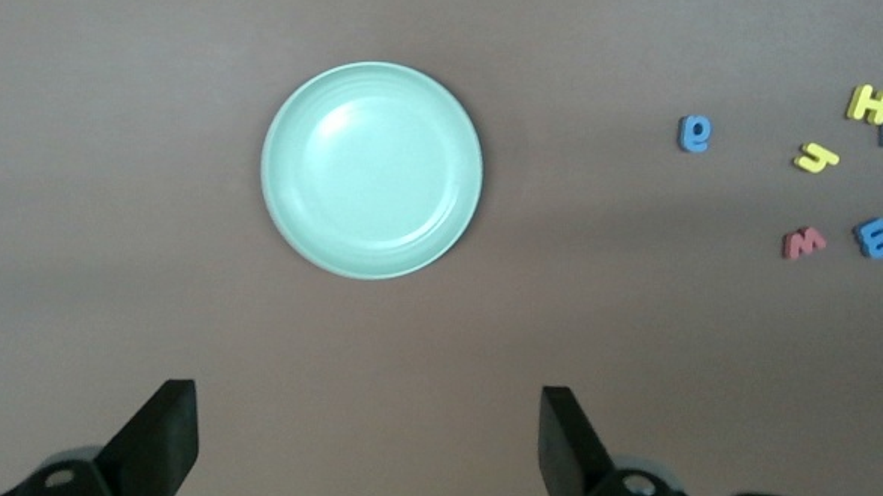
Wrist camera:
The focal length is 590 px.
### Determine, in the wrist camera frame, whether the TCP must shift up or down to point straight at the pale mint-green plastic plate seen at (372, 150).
up

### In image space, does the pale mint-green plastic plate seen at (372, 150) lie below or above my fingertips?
above

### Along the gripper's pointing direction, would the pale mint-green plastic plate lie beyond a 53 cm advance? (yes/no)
no

